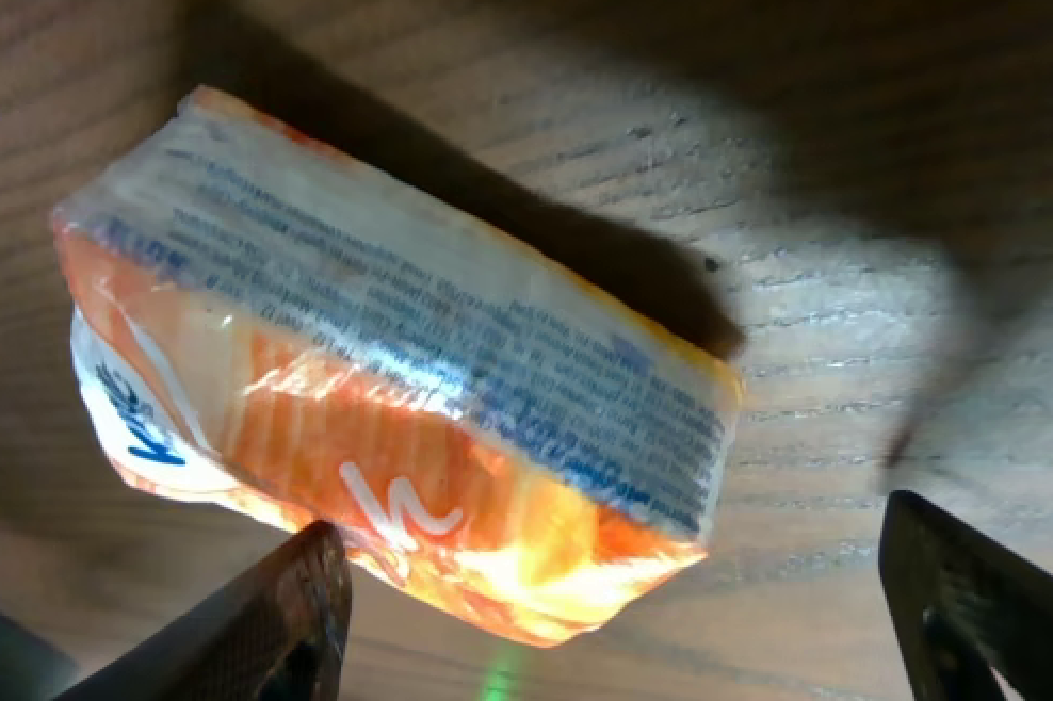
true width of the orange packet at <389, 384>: 4.0 cm.
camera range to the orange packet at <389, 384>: 7.1 cm.
